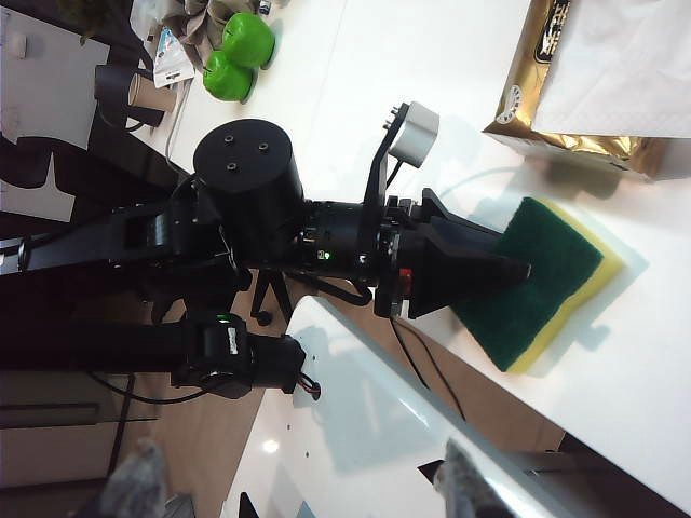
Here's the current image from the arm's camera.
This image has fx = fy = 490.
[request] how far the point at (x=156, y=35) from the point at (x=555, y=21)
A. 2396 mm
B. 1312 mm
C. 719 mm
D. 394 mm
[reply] B
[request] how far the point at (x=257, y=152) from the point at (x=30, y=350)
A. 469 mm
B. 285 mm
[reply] B
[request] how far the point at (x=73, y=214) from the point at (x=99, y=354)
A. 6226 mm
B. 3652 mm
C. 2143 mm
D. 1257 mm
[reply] B
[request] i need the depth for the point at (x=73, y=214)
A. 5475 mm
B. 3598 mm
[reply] B
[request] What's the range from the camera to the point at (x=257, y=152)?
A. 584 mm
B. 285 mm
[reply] B
